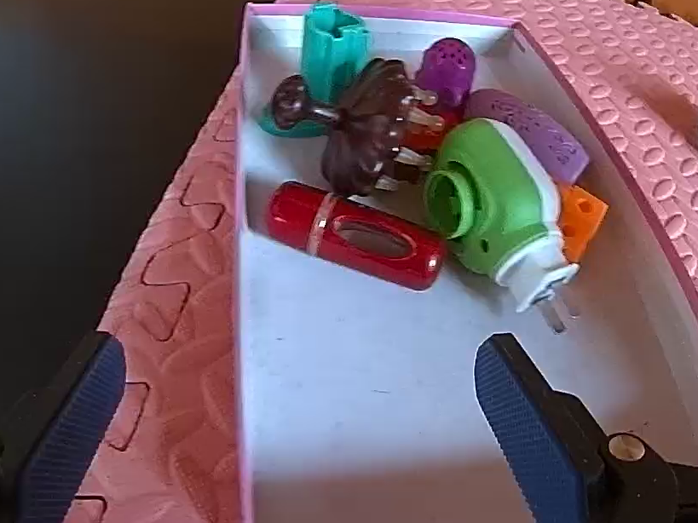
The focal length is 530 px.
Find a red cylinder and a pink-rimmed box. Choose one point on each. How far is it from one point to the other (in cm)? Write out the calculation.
Red cylinder: pixel (354, 238), depth ≈ 19.7 cm
Pink-rimmed box: pixel (636, 196), depth ≈ 21.4 cm
Gap across the image ≈ 14.1 cm
Depth gap = 21.4 − 19.7 = 1.7 cm
Straight-line distance = √(gap across the image² + depth gap²) = √(14.1² + 1.7²) = 14.2 cm
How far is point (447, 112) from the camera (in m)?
0.263
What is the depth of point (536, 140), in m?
0.239
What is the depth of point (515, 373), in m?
0.093
